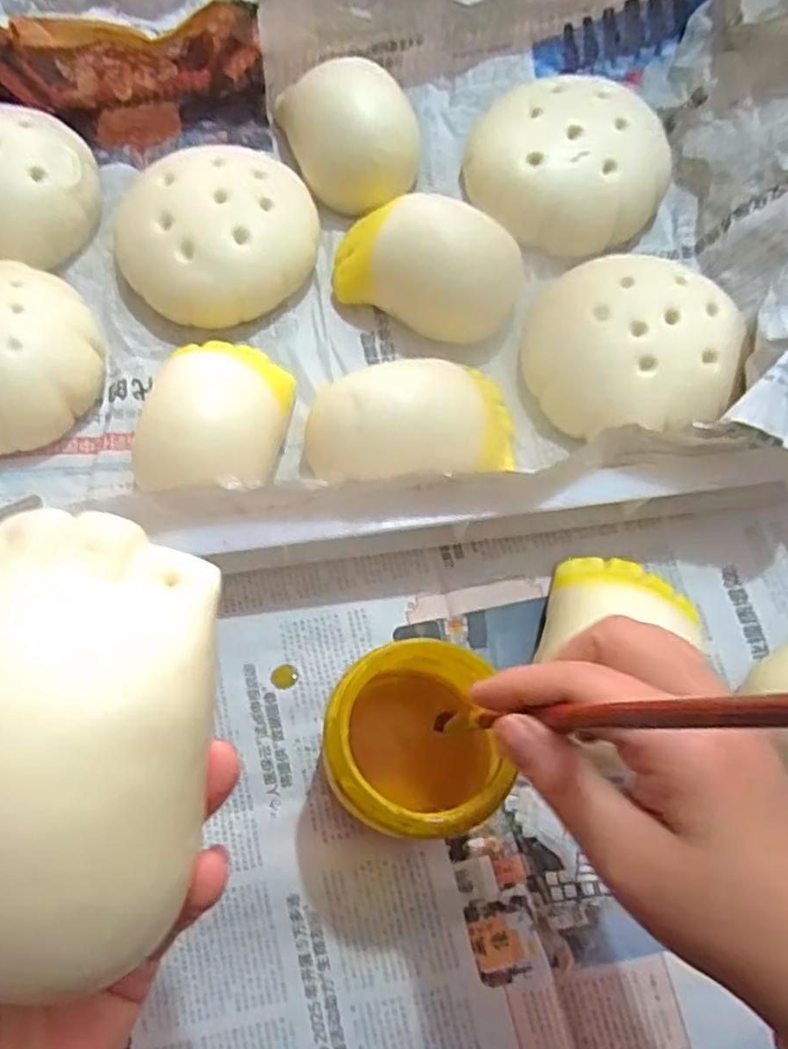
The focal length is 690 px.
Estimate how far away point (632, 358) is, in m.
0.39
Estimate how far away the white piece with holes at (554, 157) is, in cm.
44.9
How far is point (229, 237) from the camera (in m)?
0.42
